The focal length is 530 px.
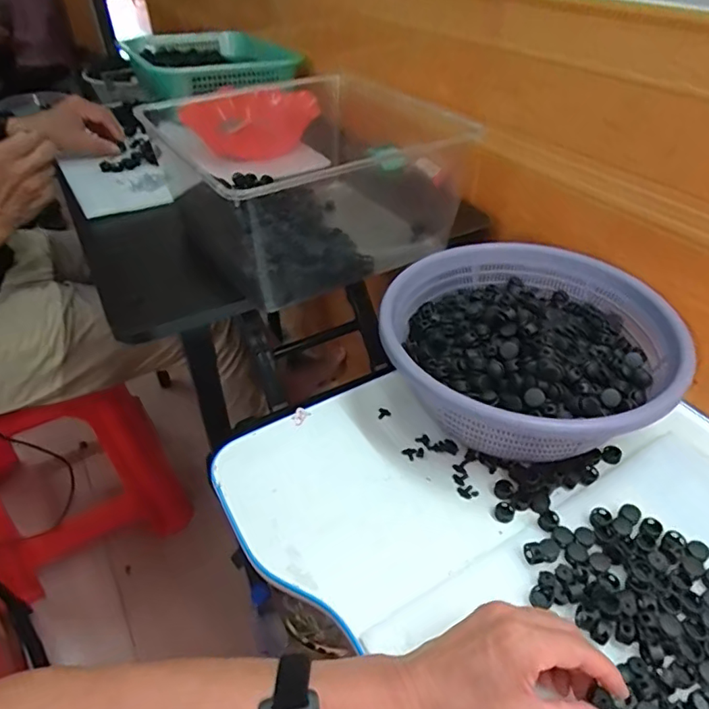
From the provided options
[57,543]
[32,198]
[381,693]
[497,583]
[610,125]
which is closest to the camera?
[381,693]

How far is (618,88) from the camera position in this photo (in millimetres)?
517

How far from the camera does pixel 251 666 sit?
0.341 meters

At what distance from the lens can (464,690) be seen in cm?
32.5

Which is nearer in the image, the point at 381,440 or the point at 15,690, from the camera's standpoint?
the point at 15,690

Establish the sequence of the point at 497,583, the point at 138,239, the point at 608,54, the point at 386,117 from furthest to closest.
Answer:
the point at 386,117, the point at 138,239, the point at 608,54, the point at 497,583

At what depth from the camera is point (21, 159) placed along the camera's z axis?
2.055ft

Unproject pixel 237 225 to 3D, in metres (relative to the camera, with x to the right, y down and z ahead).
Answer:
(-0.163, -0.180, 0.744)

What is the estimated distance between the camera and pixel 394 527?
482 millimetres

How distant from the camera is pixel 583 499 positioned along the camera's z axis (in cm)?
48.9

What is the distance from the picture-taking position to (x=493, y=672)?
0.324m

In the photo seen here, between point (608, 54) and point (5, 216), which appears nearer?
point (608, 54)

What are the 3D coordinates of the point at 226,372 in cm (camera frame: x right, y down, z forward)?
(-25.9, 3.6, 107.9)

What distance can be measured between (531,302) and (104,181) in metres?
0.614

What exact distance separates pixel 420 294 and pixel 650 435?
28.3cm

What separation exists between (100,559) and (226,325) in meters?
0.592

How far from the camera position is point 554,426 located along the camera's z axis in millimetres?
432

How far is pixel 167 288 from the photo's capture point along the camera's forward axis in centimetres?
83.2

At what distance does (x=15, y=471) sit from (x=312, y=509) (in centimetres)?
111.7

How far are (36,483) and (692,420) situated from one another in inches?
54.15

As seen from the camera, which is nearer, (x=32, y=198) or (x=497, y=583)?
(x=497, y=583)

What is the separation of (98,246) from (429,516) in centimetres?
57.0

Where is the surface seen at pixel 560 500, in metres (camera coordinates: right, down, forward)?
(0.193, 0.136, 0.500)
